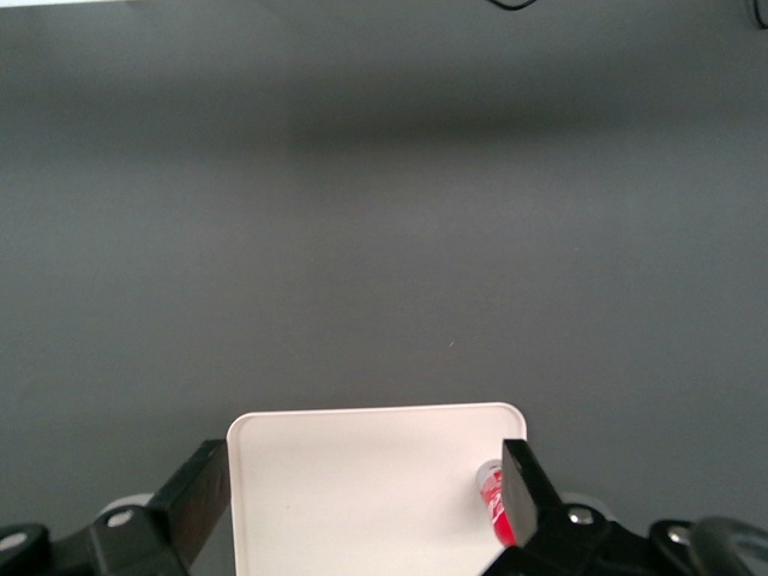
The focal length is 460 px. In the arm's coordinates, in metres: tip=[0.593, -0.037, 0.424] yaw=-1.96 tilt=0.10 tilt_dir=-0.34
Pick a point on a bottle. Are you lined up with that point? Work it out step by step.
Bottle: pixel (491, 502)
Spot straight below the gripper: (386, 321)
Gap right in the picture ≈ 0.117 m
Gap up in the picture ≈ -0.202 m
Picture right, in the arm's axes = (cos(yaw), sin(yaw)) = (cos(-1.96), sin(-1.96)) = (-0.379, -0.925)
Picture up, in the arm's axes = (-sin(yaw), cos(yaw)) = (0.925, -0.379)
Move = gap right * picture right + gap up * picture up = 0.117 * (-0.379, -0.925) + (-0.202) * (0.925, -0.379) = (-0.231, -0.032) m
Target = tip + move = (0.593, -0.037) + (-0.231, -0.032) = (0.362, -0.069) m
Distance to move = sqrt((-0.231)^2 + (-0.032)^2) = 0.233 m
Lined up (within 0.02 m)? 0.233 >= 0.02, so no
